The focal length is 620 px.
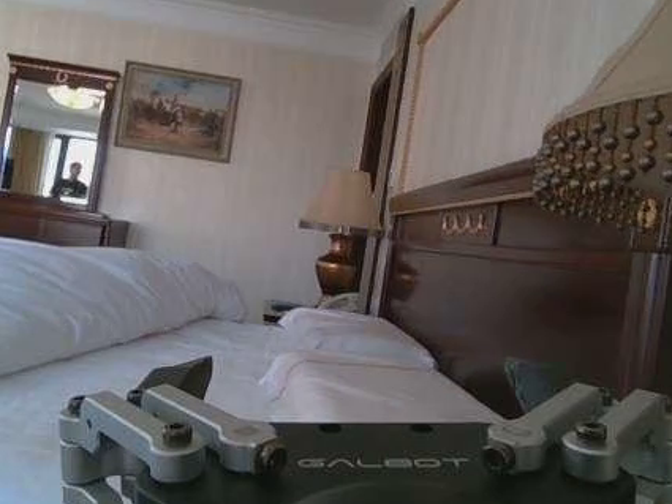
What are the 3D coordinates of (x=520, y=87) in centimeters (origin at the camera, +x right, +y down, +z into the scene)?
(47.4, -42.2, 157.1)

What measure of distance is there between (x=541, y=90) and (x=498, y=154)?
25.6 cm

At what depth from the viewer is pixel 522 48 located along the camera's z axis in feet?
5.241

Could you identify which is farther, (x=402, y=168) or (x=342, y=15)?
(x=342, y=15)

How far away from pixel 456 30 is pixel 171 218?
261.0 cm

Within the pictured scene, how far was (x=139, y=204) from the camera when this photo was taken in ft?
13.994

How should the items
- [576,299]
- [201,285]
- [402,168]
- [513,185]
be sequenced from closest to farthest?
[576,299]
[513,185]
[201,285]
[402,168]

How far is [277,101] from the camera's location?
4345 millimetres

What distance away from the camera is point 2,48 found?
413.0 centimetres

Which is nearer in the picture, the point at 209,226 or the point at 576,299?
the point at 576,299

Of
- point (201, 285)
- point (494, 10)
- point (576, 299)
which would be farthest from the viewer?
point (201, 285)

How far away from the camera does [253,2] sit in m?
4.130

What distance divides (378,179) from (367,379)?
2253 millimetres

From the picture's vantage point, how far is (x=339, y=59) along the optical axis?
4380mm

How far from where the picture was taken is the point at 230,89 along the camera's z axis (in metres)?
4.300

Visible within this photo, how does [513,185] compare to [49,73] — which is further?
[49,73]

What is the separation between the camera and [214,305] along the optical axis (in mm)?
2267

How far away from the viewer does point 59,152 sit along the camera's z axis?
13.658ft

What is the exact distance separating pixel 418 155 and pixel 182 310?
4.009 feet

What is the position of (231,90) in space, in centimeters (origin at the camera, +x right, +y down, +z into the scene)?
(-73.2, -113.5, 430.3)

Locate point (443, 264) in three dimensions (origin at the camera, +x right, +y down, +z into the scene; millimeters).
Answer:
(327, 37, 1895)

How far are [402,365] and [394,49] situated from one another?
2.658 m

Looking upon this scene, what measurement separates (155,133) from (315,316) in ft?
8.394
